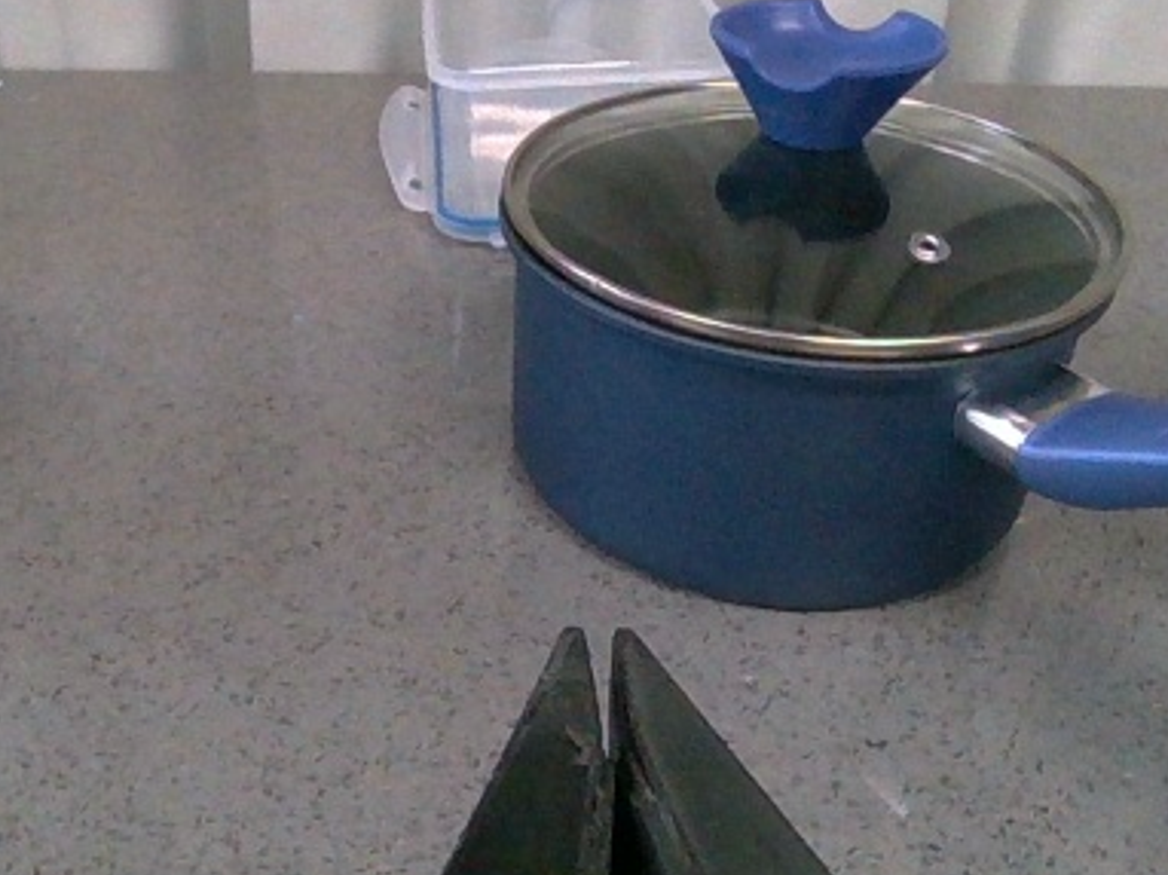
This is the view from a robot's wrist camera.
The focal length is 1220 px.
- Tell me the distance from the viewpoint to the blue handle @ 820,81. Measure in centimetres. Reply in plain English.
- Along the camera's viewing axis, the blue handle @ 820,81 is 30.5 cm out.
- Would you mind estimating how wide the blue handle @ 820,81 is, in centimetres? Reply in plain English.
- For the blue handle @ 820,81, the width is 4.7 cm.
